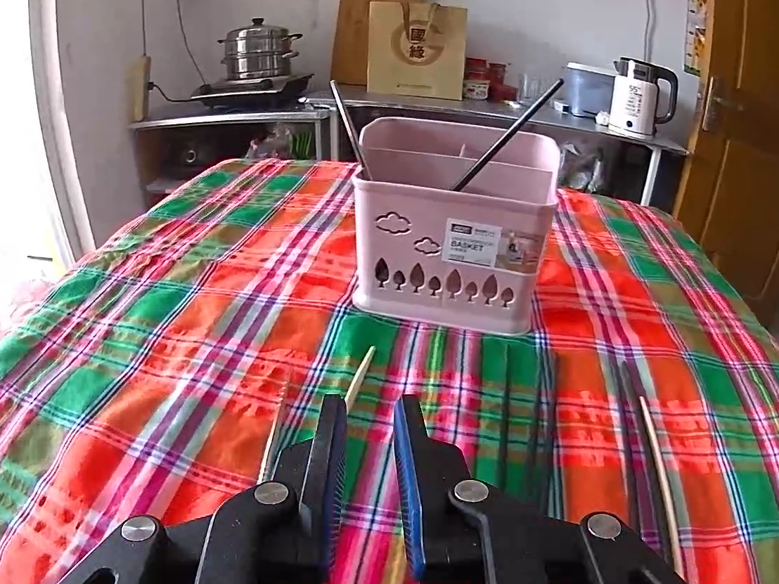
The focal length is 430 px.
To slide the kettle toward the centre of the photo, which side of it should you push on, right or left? Right.
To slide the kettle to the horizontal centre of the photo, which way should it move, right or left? Left.
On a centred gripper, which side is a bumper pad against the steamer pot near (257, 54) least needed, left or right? Right.
